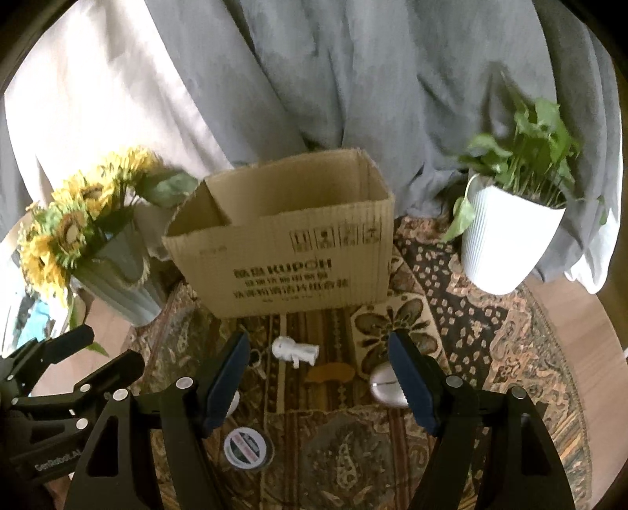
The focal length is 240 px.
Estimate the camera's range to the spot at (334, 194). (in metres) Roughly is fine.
Maybe 0.33 m.
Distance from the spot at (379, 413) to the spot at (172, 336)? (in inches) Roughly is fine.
About 12 in.
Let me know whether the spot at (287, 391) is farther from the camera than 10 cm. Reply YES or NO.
YES
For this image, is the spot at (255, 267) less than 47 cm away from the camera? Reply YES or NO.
YES
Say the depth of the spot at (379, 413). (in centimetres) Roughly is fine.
I'd say 20 cm.
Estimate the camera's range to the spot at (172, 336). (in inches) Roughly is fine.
Around 12 in.
